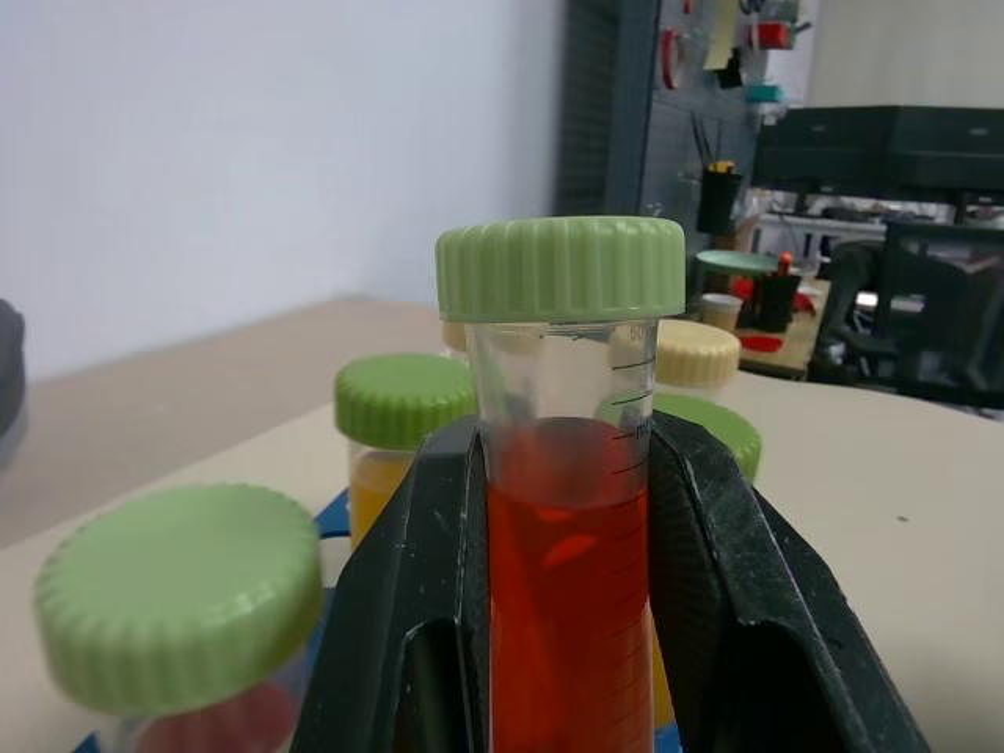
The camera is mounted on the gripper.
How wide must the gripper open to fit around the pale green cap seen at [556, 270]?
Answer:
approx. 1.2 centimetres
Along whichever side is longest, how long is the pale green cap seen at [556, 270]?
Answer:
approx. 3.1 centimetres
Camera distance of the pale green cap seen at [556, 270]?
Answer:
approx. 7.0 centimetres
